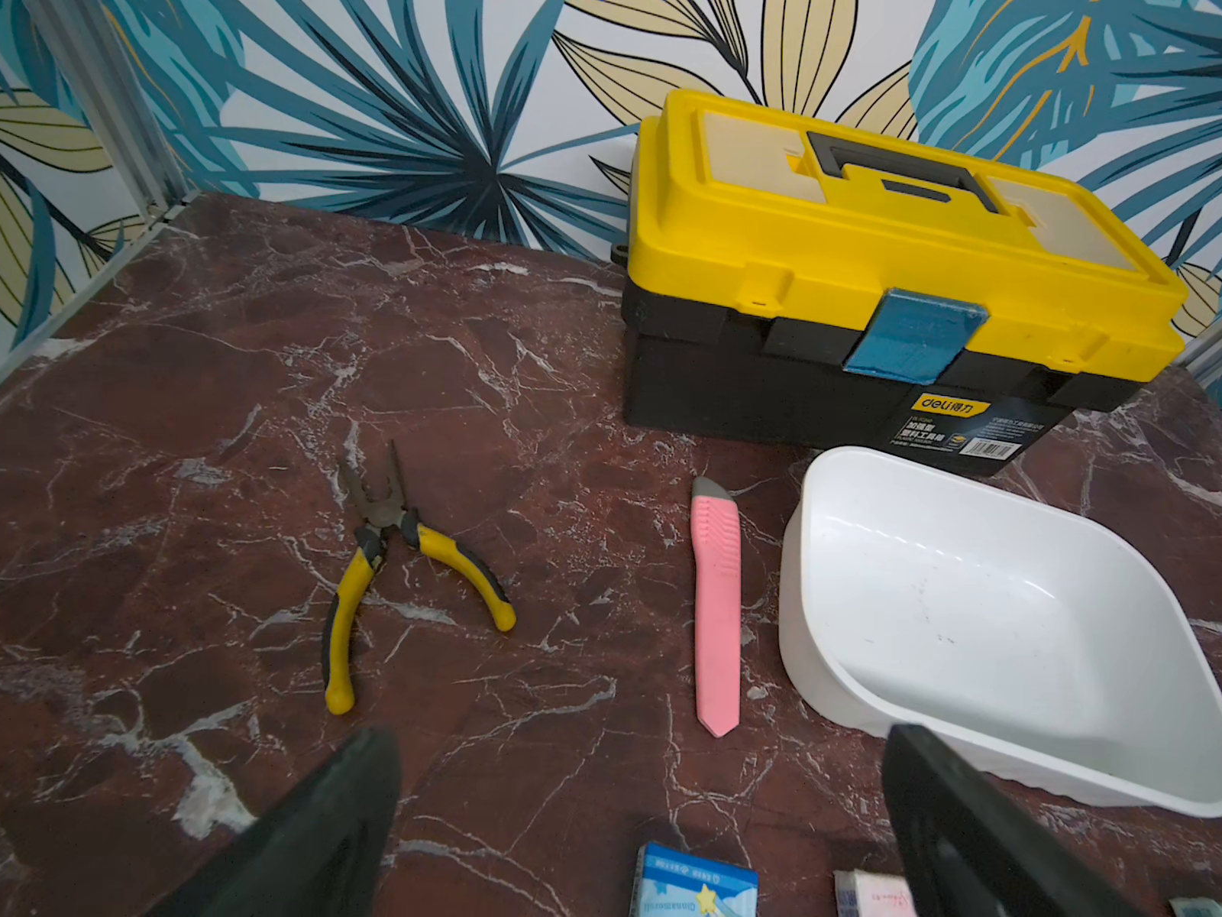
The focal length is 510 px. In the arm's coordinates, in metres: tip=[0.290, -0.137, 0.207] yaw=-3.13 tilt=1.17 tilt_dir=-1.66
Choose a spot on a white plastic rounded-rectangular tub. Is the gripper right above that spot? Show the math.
White plastic rounded-rectangular tub: at (973, 616)
Going straight down, the gripper lands at: (542, 847)
Error right in the picture ≈ 0.283 m
Error up in the picture ≈ 0.127 m
Picture right, in the arm's axes = (cos(yaw), sin(yaw)) = (cos(-3.13), sin(-3.13)) = (-1.000, -0.012)
Picture up, in the arm's axes = (-sin(yaw), cos(yaw)) = (0.012, -1.000)
Move = error right × picture right + error up × picture up = 0.283 × (-1.000, -0.012) + 0.127 × (0.012, -1.000) = (-0.281, -0.130) m
New position = tip + move = (0.290, -0.137) + (-0.281, -0.130) = (0.009, -0.267) m
Length of the move = √((-0.281)² + (-0.130)²) = 0.310 m
Lined up (within 0.02 m)? 0.310 ≥ 0.02, so no
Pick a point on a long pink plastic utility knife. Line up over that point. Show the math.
Long pink plastic utility knife: at (713, 507)
Going straight down, the gripper lands at: (542, 847)
Error right in the picture ≈ 0.097 m
Error up in the picture ≈ 0.183 m
Picture right, in the arm's axes = (cos(yaw), sin(yaw)) = (cos(-3.13), sin(-3.13)) = (-1.000, -0.012)
Picture up, in the arm's axes = (-sin(yaw), cos(yaw)) = (0.012, -1.000)
Move = error right × picture right + error up × picture up = 0.097 × (-1.000, -0.012) + 0.183 × (0.012, -1.000) = (-0.095, -0.184) m
New position = tip + move = (0.290, -0.137) + (-0.095, -0.184) = (0.195, -0.321) m
Length of the move = √((-0.095)² + (-0.184)²) = 0.207 m
Already lined up (within 0.02 m)? 0.207 ≥ 0.02, so no
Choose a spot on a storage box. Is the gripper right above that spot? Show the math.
Storage box: at (902, 297)
Going straight down, the gripper lands at: (542, 847)
Error right in the picture ≈ 0.164 m
Error up in the picture ≈ 0.232 m
Picture right, in the arm's axes = (cos(yaw), sin(yaw)) = (cos(-3.13), sin(-3.13)) = (-1.000, -0.012)
Picture up, in the arm's axes = (-sin(yaw), cos(yaw)) = (0.012, -1.000)
Move = error right × picture right + error up × picture up = 0.164 × (-1.000, -0.012) + 0.232 × (0.012, -1.000) = (-0.161, -0.234) m
New position = tip + move = (0.290, -0.137) + (-0.161, -0.234) = (0.129, -0.371) m
Length of the move = √((-0.161)² + (-0.234)²) = 0.284 m
Lined up (within 0.02 m)? 0.284 ≥ 0.02, so no
